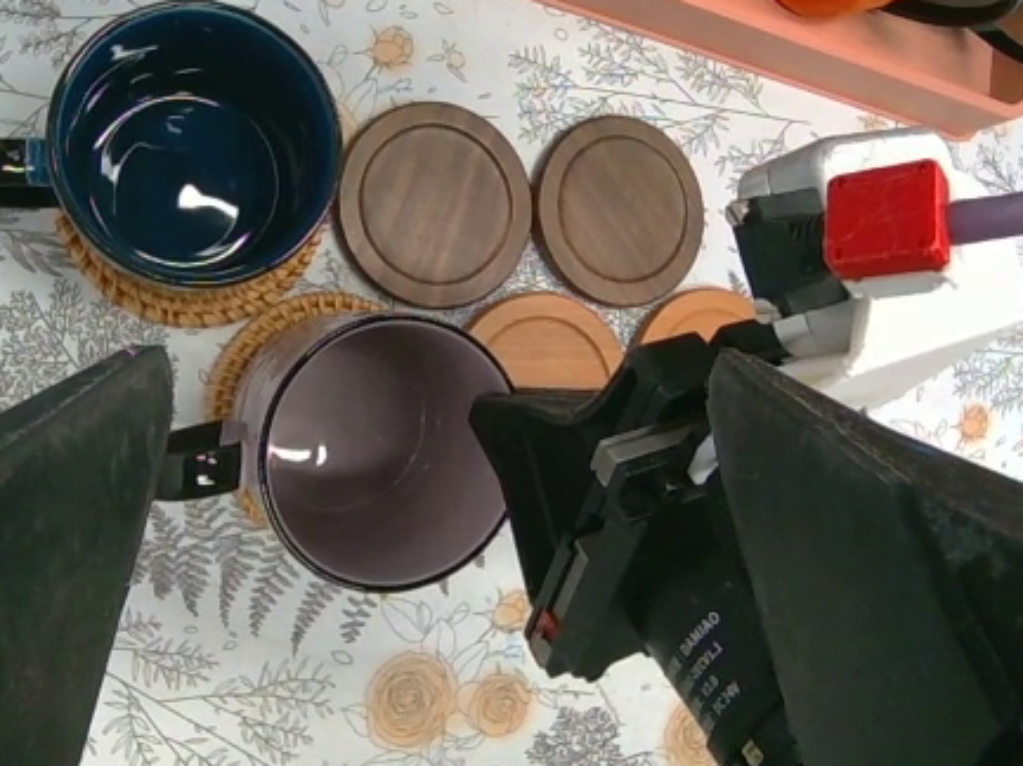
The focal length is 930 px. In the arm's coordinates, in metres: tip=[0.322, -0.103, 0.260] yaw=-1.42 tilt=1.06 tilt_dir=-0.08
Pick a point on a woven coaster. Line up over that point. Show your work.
Woven coaster: pixel (176, 310)
Going straight down, the gripper lands at: (261, 378)
Error right in the image ≈ -0.019 m
Error up in the image ≈ 0.026 m
Image right, in the arm's axes = (cos(yaw), sin(yaw)) = (cos(-1.42), sin(-1.42)) = (0.150, -0.989)
Image up, in the arm's axes = (-sin(yaw), cos(yaw)) = (0.989, 0.150)
Move = error right * image right + error up * image up = -0.019 * (0.150, -0.989) + 0.026 * (0.989, 0.150) = (0.023, 0.023) m
New position = tip + move = (0.322, -0.103) + (0.023, 0.023) = (0.345, -0.080) m
Distance to move = sqrt(0.023^2 + 0.023^2) = 0.033 m
Lined up already (within 0.02 m)? 0.033 >= 0.02, so no
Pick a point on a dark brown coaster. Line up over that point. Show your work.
Dark brown coaster: pixel (617, 192)
Going straight down, the gripper lands at: (261, 378)
Error right in the image ≈ 0.175 m
Error up in the image ≈ 0.088 m
Image right, in the arm's axes = (cos(yaw), sin(yaw)) = (cos(-1.42), sin(-1.42)) = (0.150, -0.989)
Image up, in the arm's axes = (-sin(yaw), cos(yaw)) = (0.989, 0.150)
Move = error right * image right + error up * image up = 0.175 * (0.150, -0.989) + 0.088 * (0.989, 0.150) = (0.113, -0.160) m
New position = tip + move = (0.322, -0.103) + (0.113, -0.160) = (0.435, -0.263) m
Distance to move = sqrt(0.113^2 + (-0.160)^2) = 0.196 m
Lined up already (within 0.02 m)? 0.196 >= 0.02, so no
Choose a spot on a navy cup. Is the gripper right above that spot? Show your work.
Navy cup: pixel (192, 147)
Going straight down, the gripper lands at: (261, 378)
Error right in the image ≈ -0.018 m
Error up in the image ≈ 0.089 m
Image right, in the arm's axes = (cos(yaw), sin(yaw)) = (cos(-1.42), sin(-1.42)) = (0.150, -0.989)
Image up, in the arm's axes = (-sin(yaw), cos(yaw)) = (0.989, 0.150)
Move = error right * image right + error up * image up = -0.018 * (0.150, -0.989) + 0.089 * (0.989, 0.150) = (0.085, 0.031) m
New position = tip + move = (0.322, -0.103) + (0.085, 0.031) = (0.407, -0.072) m
Distance to move = sqrt(0.085^2 + 0.031^2) = 0.090 m
Lined up (within 0.02 m)? 0.090 >= 0.02, so no
